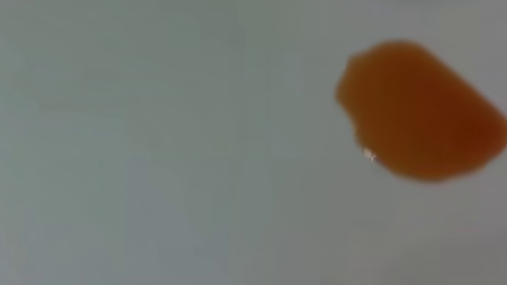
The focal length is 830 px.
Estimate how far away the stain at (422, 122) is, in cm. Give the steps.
Real size ≈ 5.1 cm
Opposite edges: (350, 62), (478, 169)
Apparent size = √((478 − 350)² + (169 − 62)²) = 167 px
Distance from the camera = focal length × real size / apparent size = 830 × 5.1 / 167 = 25.3 cm
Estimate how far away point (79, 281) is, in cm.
25.0
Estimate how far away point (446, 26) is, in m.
0.277
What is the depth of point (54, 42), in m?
0.286
